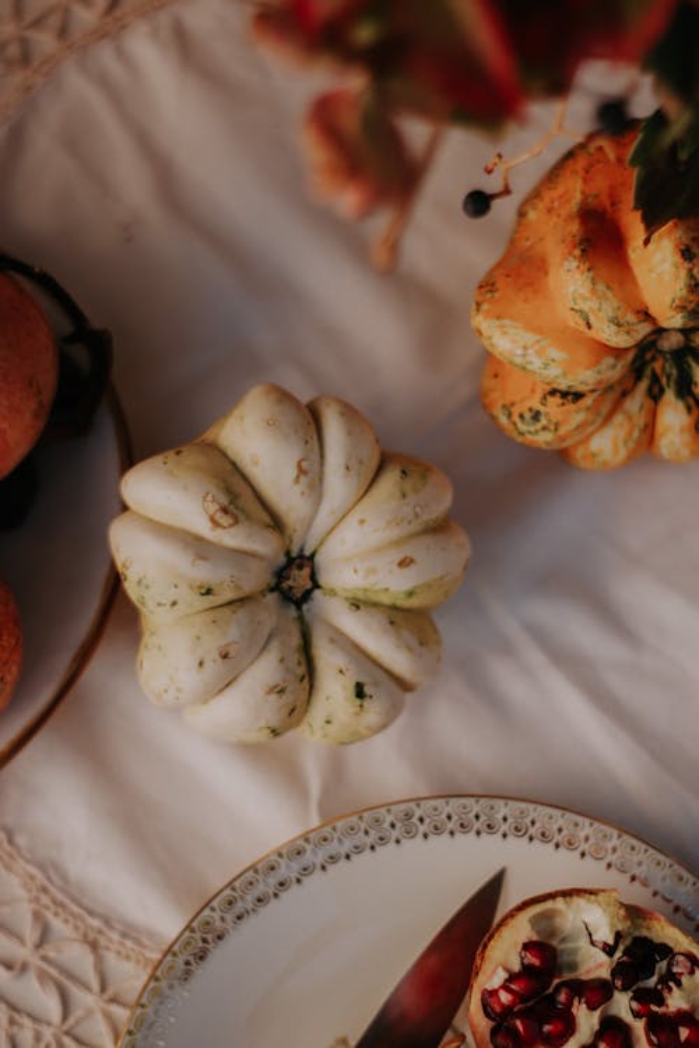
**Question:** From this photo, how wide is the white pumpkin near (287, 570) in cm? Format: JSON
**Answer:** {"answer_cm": 11.0}

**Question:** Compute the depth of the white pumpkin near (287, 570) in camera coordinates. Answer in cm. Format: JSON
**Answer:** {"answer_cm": 53.1}

